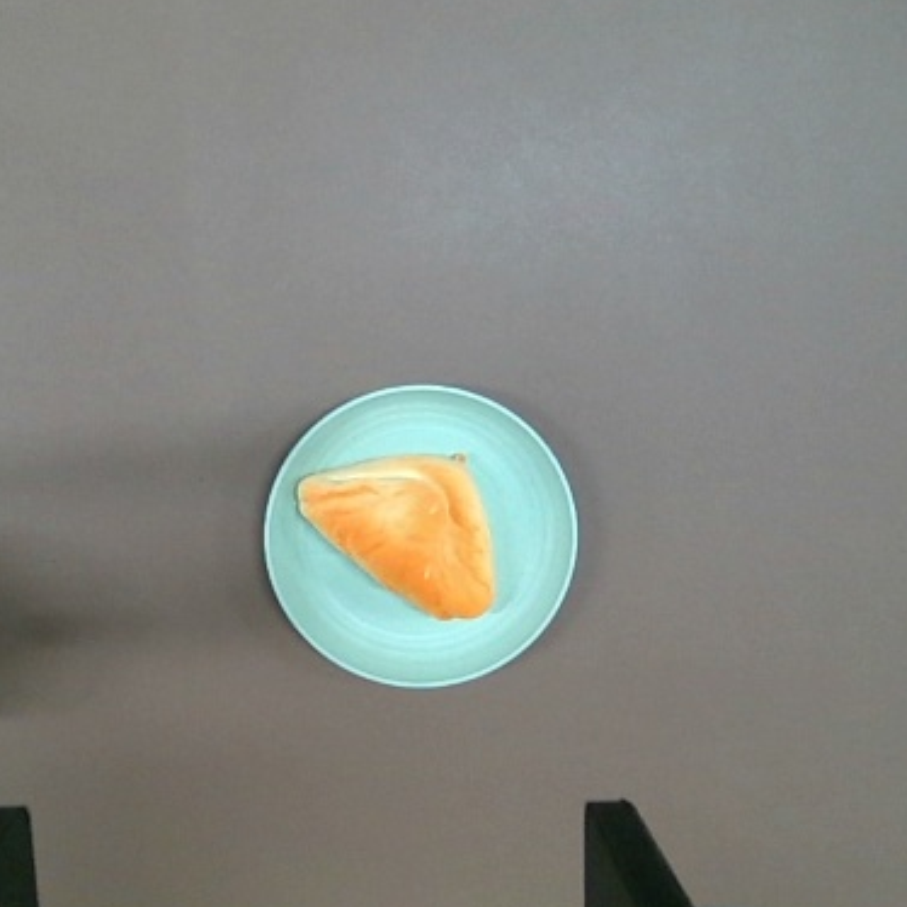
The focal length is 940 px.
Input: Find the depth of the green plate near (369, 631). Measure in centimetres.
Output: 62.5
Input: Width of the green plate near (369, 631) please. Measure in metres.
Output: 0.201
